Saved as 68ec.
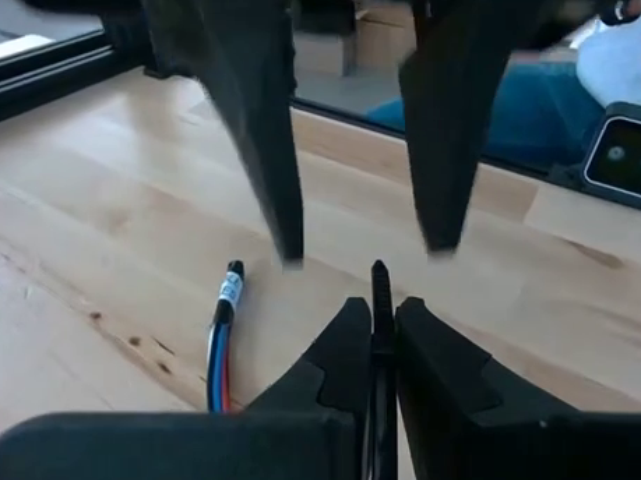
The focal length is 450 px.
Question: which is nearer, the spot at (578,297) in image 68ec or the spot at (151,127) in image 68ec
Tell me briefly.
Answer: The spot at (578,297) in image 68ec.

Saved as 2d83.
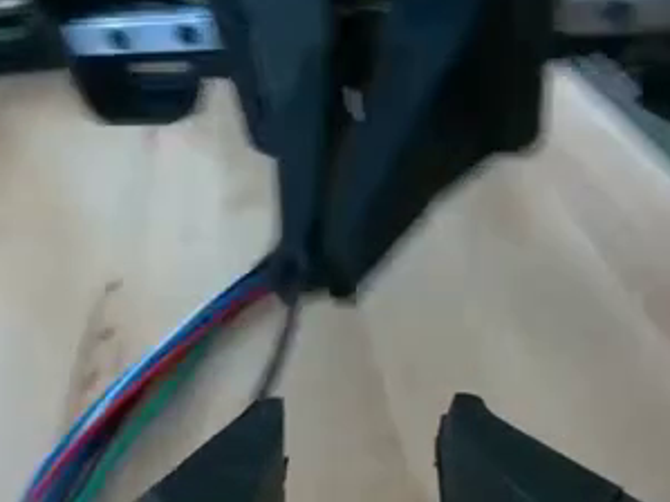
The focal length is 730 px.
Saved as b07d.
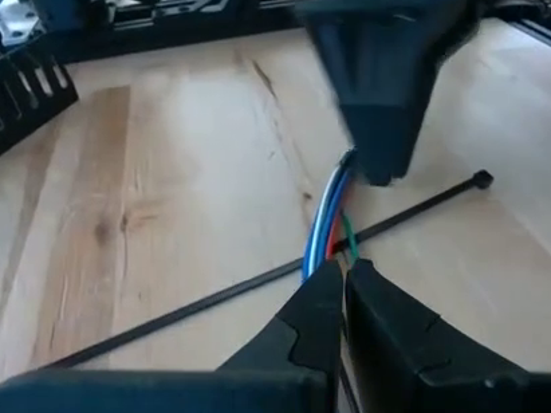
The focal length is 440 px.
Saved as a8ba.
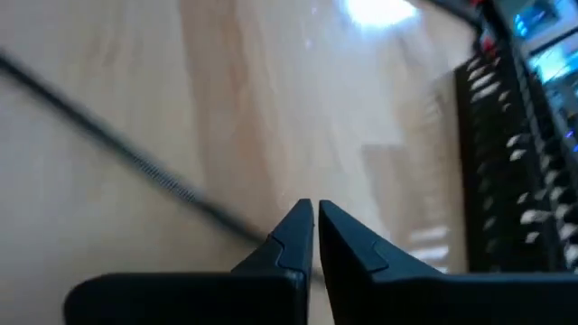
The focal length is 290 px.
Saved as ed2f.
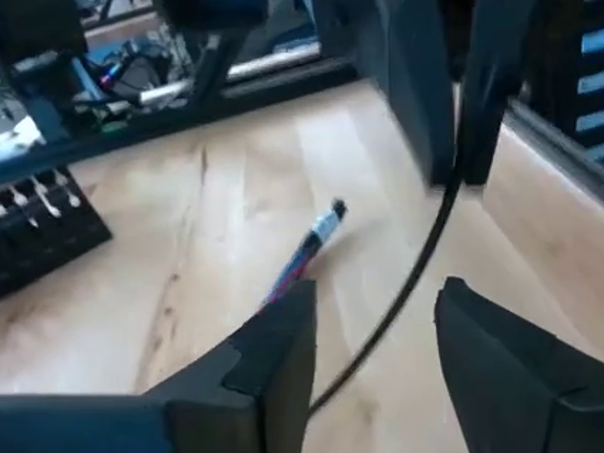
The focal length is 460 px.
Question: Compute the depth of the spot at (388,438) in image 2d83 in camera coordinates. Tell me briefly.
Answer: Around 7.8 inches.

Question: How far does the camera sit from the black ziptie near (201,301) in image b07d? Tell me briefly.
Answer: Close to 6.9 inches.

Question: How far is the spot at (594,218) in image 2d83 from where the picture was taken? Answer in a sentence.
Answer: I'd estimate 11.2 inches.

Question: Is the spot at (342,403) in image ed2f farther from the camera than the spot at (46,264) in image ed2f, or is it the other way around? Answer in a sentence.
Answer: My answer is the spot at (46,264) in image ed2f.

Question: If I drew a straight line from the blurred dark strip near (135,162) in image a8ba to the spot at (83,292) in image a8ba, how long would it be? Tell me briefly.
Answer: Estimated: 2.7 inches.

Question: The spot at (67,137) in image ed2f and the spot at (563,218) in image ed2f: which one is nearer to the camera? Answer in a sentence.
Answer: The spot at (563,218) in image ed2f sits closer.

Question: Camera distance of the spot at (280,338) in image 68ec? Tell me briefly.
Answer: Roughly 7.9 inches from the viewpoint.

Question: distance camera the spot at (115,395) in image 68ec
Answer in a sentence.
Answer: The depth is 7.2 inches.

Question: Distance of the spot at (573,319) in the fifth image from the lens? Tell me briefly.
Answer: Depth: 6.7 inches.

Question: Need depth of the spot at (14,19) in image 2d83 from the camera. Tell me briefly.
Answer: Depth: 17.6 inches.

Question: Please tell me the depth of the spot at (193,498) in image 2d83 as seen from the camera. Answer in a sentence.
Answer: That's 2.7 inches.

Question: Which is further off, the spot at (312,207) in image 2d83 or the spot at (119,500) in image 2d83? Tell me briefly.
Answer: Farther: the spot at (119,500) in image 2d83

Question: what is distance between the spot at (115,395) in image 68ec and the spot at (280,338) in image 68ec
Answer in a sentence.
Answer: They're about 2.7 inches apart.

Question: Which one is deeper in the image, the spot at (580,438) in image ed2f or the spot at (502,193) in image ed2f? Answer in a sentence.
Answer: The spot at (502,193) in image ed2f is farther.

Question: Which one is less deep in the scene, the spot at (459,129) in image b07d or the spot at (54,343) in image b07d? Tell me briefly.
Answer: The spot at (54,343) in image b07d.

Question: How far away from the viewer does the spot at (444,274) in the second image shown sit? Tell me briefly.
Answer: 10.1 inches or so.

